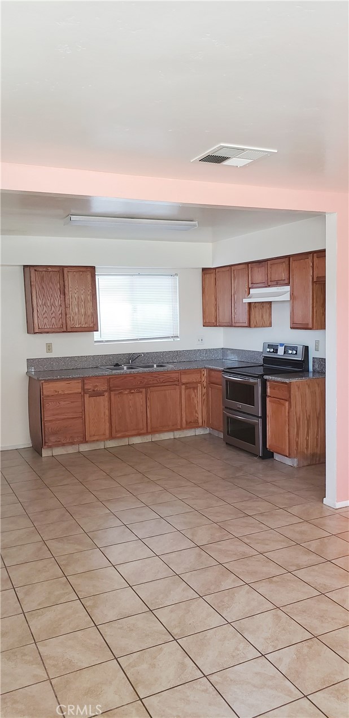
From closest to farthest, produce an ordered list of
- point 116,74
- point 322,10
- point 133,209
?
1. point 322,10
2. point 116,74
3. point 133,209

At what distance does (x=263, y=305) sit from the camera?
6.22 metres

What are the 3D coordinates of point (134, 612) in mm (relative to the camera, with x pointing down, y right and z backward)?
(1305, -205, -2828)

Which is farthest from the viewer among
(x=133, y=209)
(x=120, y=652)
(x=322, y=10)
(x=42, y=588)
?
(x=133, y=209)

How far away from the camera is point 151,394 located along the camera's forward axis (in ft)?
20.7

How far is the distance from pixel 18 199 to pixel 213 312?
11.5 feet

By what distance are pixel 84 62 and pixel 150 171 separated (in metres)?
1.40

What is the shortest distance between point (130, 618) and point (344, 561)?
53.3 inches

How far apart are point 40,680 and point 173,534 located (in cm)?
158

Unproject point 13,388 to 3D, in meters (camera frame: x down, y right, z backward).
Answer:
(0.33, -1.82, -6.21)

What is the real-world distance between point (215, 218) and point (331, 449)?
2.34 meters

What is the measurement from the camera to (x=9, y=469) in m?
5.44

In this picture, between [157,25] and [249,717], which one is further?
[249,717]

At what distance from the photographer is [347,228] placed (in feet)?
13.7

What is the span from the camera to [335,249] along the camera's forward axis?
415cm

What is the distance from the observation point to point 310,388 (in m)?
5.22

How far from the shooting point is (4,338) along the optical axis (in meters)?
6.12

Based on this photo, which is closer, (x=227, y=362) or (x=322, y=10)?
(x=322, y=10)

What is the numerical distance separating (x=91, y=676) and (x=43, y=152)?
246cm

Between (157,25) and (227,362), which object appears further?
(227,362)

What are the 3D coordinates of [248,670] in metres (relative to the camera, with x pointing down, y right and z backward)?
(1.34, 0.32, -2.36)

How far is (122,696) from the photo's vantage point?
7.30 ft

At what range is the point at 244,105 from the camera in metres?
2.30
